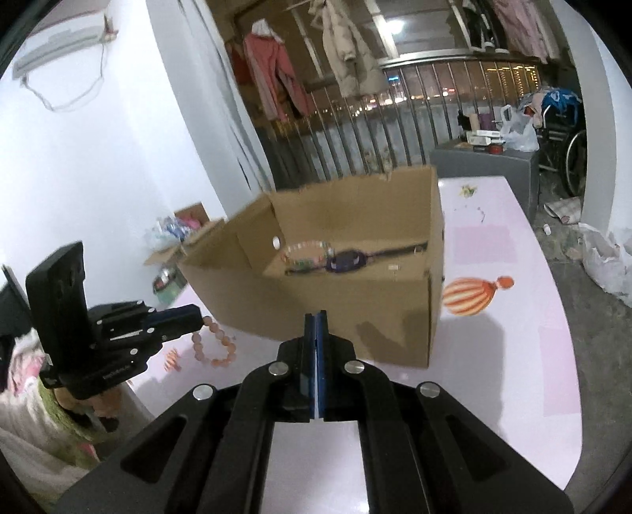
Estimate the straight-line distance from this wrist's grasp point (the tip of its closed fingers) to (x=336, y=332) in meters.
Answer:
0.08

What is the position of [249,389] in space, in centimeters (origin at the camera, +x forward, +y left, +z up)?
(6.8, 2.0, -4.1)

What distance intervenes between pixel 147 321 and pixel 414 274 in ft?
0.99

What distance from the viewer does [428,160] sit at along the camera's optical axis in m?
1.94

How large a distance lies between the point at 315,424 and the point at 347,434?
0.104 ft

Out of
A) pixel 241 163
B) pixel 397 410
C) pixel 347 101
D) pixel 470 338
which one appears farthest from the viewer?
pixel 347 101

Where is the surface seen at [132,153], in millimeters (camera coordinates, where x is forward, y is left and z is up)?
(1186, 1225, 740)

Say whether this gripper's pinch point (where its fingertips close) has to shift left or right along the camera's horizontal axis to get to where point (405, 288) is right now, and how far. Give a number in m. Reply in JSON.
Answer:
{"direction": "right", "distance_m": 0.055}

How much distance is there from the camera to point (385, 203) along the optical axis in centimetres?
33.5

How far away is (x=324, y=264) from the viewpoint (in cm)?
36.9

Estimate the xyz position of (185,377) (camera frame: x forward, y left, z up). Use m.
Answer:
(0.271, 0.174, -0.157)

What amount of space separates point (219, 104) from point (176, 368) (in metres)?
1.46

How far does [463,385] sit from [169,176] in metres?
1.72

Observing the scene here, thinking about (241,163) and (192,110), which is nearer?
(192,110)

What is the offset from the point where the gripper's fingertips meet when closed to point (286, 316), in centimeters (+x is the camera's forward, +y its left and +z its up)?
(9.6, 2.6, -1.5)

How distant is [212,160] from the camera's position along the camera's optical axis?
1251 millimetres

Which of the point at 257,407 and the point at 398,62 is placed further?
the point at 398,62

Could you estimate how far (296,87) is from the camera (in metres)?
1.74

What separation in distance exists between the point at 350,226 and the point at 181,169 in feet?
4.39

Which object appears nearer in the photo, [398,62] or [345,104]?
[398,62]

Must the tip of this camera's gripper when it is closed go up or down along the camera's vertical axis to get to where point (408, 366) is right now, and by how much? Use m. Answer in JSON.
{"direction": "down", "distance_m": 0.058}

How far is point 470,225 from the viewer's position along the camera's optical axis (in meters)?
0.32

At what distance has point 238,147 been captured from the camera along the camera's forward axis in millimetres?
1345

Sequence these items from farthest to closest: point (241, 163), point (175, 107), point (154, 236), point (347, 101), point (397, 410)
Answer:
point (347, 101)
point (241, 163)
point (154, 236)
point (175, 107)
point (397, 410)

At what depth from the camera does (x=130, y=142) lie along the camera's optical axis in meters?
1.15

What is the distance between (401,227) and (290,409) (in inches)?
12.82

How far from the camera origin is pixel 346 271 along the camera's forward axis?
337 millimetres
